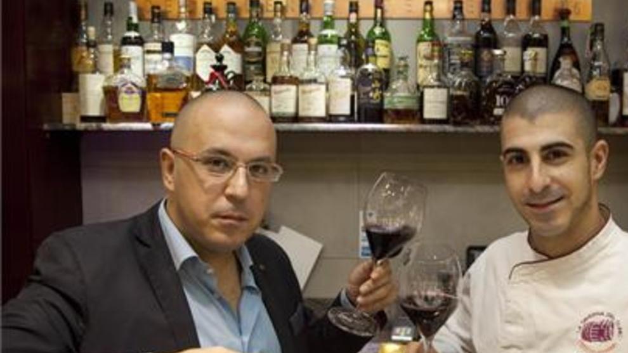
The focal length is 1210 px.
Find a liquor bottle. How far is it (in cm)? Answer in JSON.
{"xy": [599, 76], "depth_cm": 345.3}
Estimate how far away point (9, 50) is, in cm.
335.2
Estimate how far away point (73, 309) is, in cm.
234.9
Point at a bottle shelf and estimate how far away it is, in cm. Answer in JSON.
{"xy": [366, 127], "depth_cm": 337.9}
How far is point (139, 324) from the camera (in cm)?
236.6
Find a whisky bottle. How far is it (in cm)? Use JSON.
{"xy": [312, 89], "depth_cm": 336.5}
